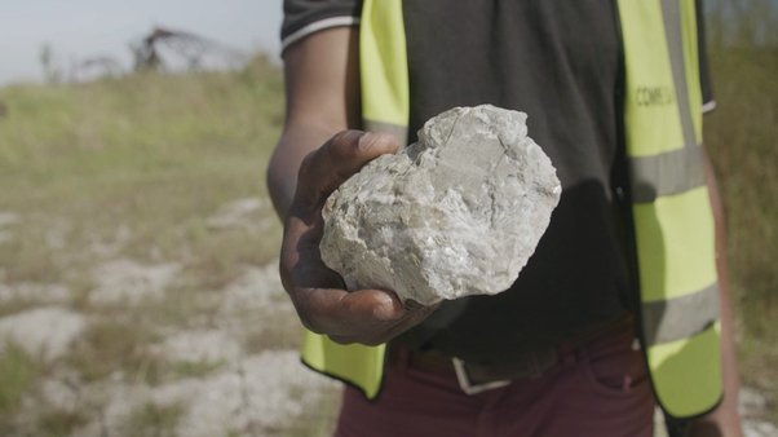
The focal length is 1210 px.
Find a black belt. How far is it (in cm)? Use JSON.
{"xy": [503, 374], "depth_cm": 95.4}
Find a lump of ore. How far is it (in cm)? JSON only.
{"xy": [445, 208], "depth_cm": 70.7}
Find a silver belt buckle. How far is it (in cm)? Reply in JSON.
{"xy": [469, 384], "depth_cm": 95.2}
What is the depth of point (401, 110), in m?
0.894
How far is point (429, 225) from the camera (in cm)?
70.4
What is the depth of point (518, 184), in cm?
70.8
